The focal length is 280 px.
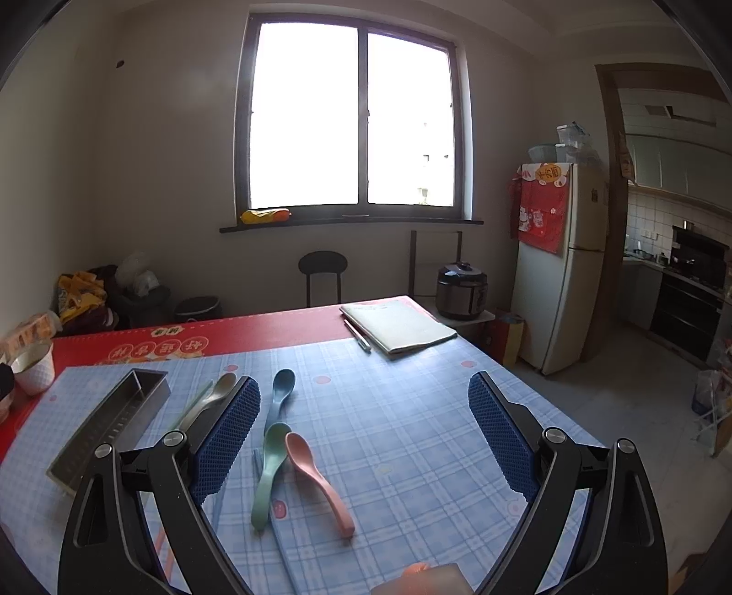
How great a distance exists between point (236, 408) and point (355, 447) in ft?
0.902

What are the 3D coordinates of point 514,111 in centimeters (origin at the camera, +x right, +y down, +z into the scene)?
(112.5, -141.5, 148.1)

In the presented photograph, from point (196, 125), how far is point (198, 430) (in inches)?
61.00

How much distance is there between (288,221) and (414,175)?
86.0 cm

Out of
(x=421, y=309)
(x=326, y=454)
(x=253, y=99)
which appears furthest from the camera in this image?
(x=253, y=99)

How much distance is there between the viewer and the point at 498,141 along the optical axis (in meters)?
1.541

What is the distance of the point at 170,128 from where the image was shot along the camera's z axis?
0.980 metres

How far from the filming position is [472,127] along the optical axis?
147.4 centimetres

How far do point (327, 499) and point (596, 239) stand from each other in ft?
6.352

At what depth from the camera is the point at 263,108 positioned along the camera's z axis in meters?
1.222

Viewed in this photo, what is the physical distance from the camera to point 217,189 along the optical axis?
3.885 feet

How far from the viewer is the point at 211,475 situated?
0.217 feet

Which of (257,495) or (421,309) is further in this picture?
(421,309)

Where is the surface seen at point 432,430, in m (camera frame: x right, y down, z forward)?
(0.097, 0.169, 0.347)

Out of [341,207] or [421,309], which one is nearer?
[421,309]

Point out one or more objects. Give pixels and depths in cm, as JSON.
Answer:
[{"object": "light green spoon", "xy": [269, 472], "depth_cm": 26.2}]

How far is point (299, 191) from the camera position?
57.17 inches

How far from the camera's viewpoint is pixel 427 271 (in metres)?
1.683
